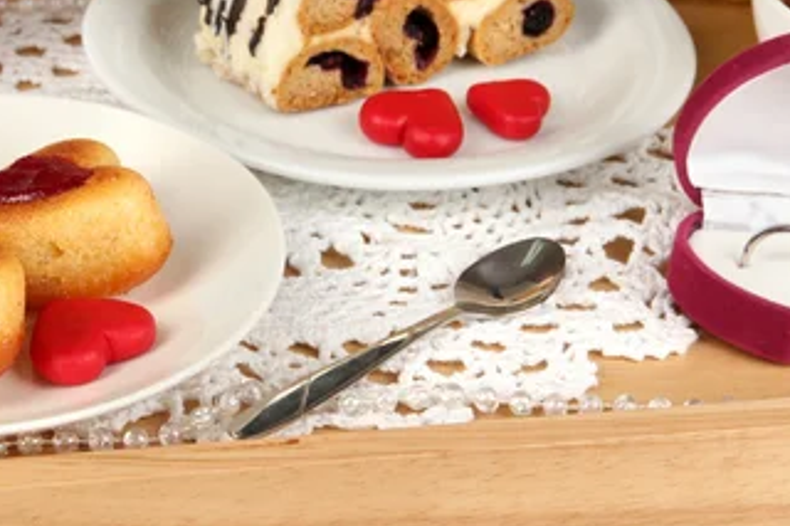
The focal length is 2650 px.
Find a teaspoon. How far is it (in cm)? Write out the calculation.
Position in the image: (472, 300)
Opposite edges: (233, 433), (561, 250)
Apparent size = √((561 − 233)² + (433 − 250)²) = 376 px
Actual size ≈ 11.2 cm
Depth = focal length × actual size / apparent size = 2650 × 11.2 / 376 = 78.9 cm
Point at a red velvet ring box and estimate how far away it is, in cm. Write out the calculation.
Position in the image: (771, 181)
Opposite edges: (771, 361), (778, 38)
Apparent size = √((778 − 771)² + (361 − 38)²) = 323 px
Actual size ≈ 9.8 cm
Depth = focal length × actual size / apparent size = 2650 × 9.8 / 323 = 80.4 cm
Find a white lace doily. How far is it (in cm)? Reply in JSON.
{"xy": [403, 263], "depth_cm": 81.3}
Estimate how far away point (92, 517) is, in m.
0.72
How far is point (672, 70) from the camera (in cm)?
89.0
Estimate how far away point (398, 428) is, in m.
0.74
